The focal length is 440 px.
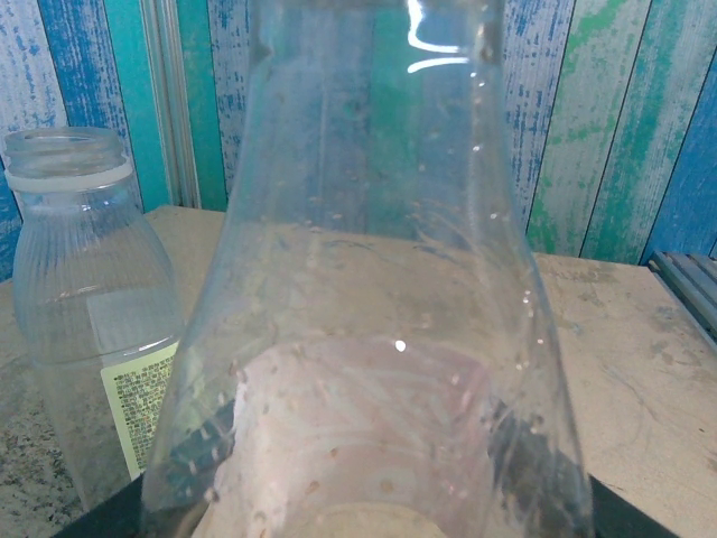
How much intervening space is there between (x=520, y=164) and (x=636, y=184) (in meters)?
0.15

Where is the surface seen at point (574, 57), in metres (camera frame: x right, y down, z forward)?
(0.262, -0.260, 0.531)

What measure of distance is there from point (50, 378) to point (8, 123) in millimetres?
436

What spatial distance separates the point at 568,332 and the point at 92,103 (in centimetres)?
62.5

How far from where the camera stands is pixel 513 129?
1.910ft

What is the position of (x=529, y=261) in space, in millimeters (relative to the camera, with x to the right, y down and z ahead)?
(210, -10, 542)

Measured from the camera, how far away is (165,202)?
2.367 ft

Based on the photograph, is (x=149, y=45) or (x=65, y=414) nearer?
(x=65, y=414)

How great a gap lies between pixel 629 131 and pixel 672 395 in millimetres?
360

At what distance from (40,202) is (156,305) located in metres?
0.06

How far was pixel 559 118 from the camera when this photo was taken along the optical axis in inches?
22.20

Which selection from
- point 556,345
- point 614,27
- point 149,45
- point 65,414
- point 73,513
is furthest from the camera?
point 149,45

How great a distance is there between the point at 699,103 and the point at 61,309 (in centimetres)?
67.1

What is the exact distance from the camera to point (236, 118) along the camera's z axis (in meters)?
0.68

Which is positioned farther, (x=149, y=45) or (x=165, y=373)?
(x=149, y=45)

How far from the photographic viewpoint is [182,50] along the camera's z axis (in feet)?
2.14

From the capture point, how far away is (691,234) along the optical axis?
0.59 meters

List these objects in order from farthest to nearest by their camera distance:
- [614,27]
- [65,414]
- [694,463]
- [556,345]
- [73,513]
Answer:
[614,27]
[556,345]
[694,463]
[73,513]
[65,414]

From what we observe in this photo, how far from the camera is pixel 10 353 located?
35.2 cm

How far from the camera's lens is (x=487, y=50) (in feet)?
1.78

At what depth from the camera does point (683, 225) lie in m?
0.59

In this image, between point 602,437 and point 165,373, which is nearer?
point 165,373

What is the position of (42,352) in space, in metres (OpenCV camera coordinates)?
(-0.121, 0.031, 0.164)
